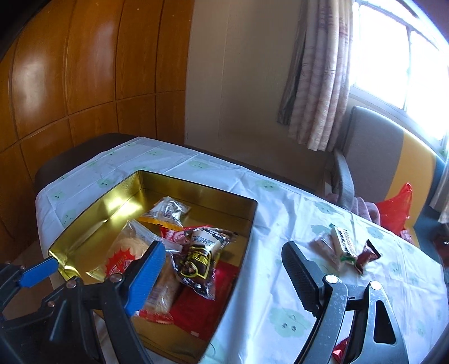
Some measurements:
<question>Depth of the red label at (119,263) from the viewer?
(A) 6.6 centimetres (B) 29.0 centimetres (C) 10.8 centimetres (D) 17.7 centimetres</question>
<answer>D</answer>
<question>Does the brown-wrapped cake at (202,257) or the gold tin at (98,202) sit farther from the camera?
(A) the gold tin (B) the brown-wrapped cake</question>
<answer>A</answer>
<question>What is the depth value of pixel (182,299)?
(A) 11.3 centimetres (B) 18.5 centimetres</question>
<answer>B</answer>
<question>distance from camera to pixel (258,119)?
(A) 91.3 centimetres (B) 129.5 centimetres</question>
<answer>B</answer>
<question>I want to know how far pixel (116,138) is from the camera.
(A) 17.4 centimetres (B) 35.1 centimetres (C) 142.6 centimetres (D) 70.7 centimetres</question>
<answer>D</answer>
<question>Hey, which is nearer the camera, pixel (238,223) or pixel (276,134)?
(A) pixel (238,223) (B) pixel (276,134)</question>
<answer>A</answer>
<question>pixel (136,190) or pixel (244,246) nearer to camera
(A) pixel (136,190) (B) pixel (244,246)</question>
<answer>B</answer>
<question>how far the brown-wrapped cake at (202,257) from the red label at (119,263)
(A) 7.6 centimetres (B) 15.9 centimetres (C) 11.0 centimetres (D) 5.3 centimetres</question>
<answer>C</answer>
